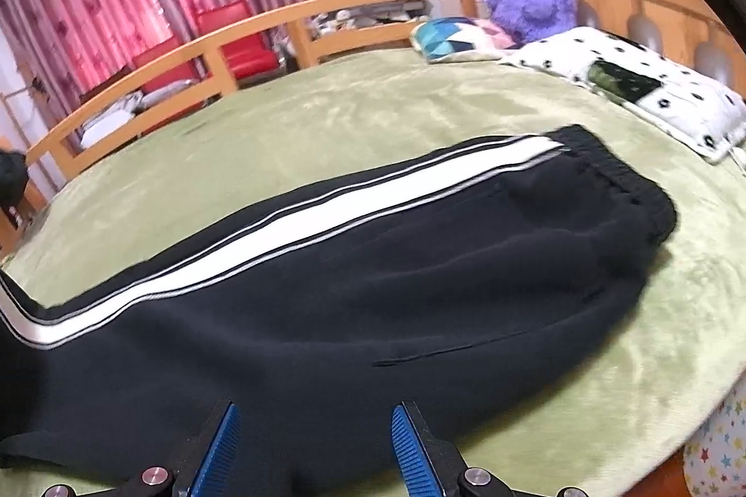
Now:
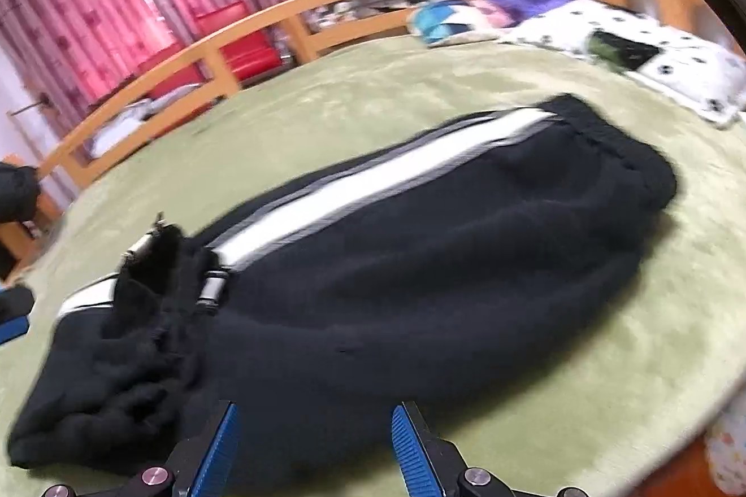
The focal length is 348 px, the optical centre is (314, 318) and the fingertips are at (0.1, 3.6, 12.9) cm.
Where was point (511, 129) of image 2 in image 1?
[522, 155]
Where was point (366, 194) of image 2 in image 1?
[379, 207]
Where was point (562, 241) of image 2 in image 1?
[571, 269]
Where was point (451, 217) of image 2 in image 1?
[463, 237]
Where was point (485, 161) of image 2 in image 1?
[495, 184]
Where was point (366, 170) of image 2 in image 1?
[379, 184]
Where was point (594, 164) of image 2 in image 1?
[602, 196]
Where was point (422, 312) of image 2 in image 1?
[432, 329]
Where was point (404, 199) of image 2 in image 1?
[415, 215]
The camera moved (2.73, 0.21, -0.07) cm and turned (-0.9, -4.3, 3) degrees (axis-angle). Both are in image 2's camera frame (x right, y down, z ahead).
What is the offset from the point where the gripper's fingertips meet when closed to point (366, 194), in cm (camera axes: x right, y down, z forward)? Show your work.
Match in image 1: (379, 207)
Lens distortion: small
Without the rotation = (379, 207) rotated by (0.9, 4.3, -3) degrees = (401, 195)
Parallax in x = 401 - 366 = 35 px
Pixels from centre = 401 - 314 = 87 px
Depth = (focal length * move right - pixels from centre * move ahead) / parallax = (348 * 2.73 - 87 * (-0.07)) / 35 = (950.04 - (-6.09)) / 35 = 956.13 / 35 = 27.3 cm
Right of the camera ~ 4.3 cm
Down from the camera ~ -10.3 cm
From the fingertips = (right, down, depth) - fingertips = (4.3, -10.3, 27.3) - (0.1, 3.6, 12.9) = (4.2, -13.9, 14.4) cm
Between the fingers? no
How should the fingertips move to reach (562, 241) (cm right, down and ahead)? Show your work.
Match in image 1: (571, 269)
Lens distortion: too large to triangulate
Depth by eye ~ 16.6 cm
Right of the camera ~ 14.9 cm
Down from the camera ~ -4.6 cm
From the fingertips = (right, down, depth) - fingertips = (14.9, -4.6, 16.6) - (0.1, 3.6, 12.9) = (14.8, -8.2, 3.7) cm
Between the fingers? no
